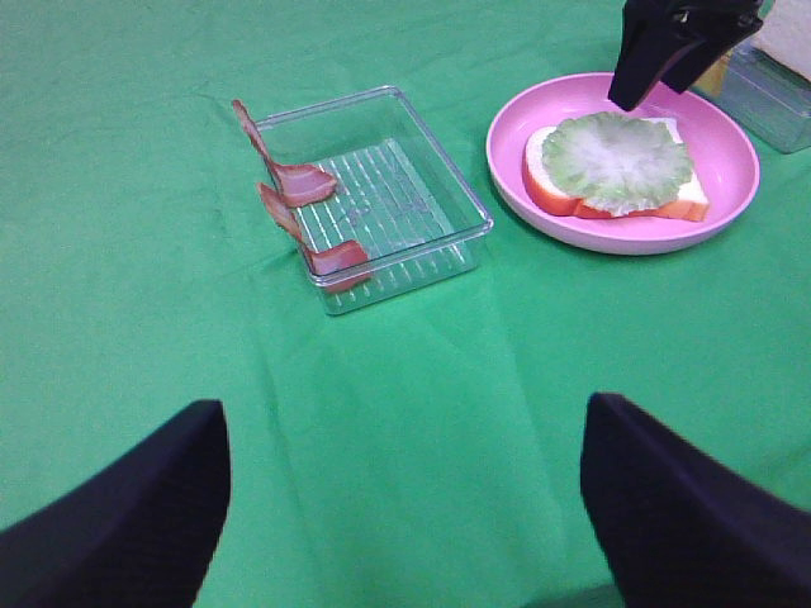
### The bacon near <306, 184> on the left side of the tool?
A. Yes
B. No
A

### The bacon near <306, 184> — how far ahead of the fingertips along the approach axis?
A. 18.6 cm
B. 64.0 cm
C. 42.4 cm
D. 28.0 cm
C

